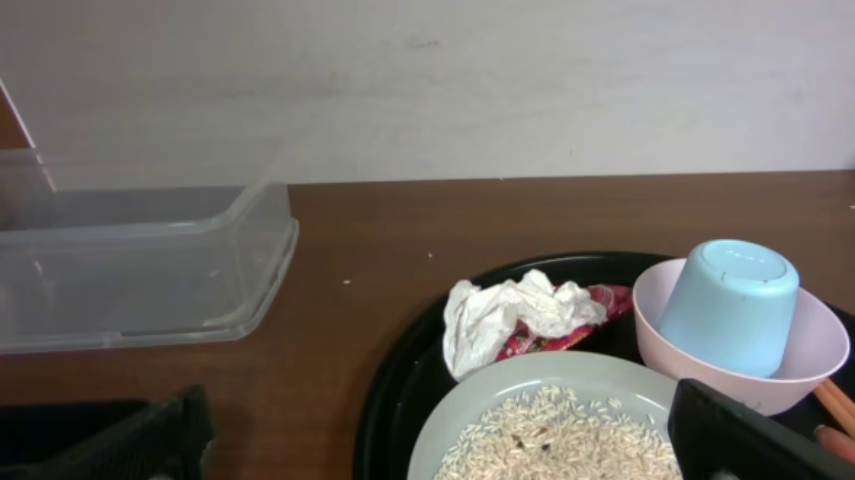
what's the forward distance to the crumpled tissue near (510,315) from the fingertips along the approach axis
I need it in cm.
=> 21.3cm
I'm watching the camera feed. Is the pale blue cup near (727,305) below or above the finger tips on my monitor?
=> Above
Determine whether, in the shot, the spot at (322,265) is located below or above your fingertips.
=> Above
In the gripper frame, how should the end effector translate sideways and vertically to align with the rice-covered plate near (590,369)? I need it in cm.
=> Right 9.4cm and down 13.8cm
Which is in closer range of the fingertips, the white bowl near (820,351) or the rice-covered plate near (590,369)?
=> The rice-covered plate
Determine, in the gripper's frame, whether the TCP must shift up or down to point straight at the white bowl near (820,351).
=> Down
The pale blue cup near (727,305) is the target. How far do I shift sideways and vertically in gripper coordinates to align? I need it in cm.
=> Right 16.5cm and down 8.2cm
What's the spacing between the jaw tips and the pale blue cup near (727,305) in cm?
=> 24.2cm
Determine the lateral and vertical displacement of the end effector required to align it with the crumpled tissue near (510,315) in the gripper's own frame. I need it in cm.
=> Right 4.7cm and down 12.7cm
